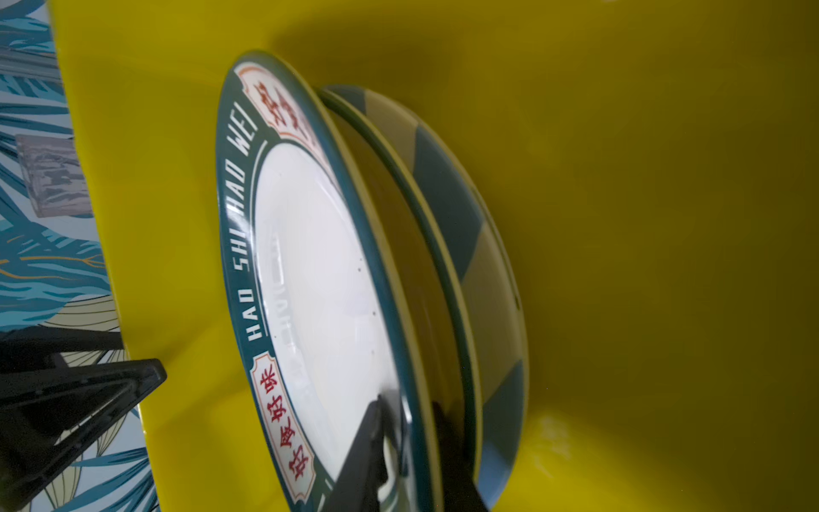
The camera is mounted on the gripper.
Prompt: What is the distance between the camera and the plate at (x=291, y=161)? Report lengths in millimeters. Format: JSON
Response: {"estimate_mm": 119}

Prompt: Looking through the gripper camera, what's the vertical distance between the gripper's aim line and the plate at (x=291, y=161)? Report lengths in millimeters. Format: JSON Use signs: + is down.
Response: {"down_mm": -65}

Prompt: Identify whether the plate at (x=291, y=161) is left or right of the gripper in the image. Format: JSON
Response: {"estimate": "left"}

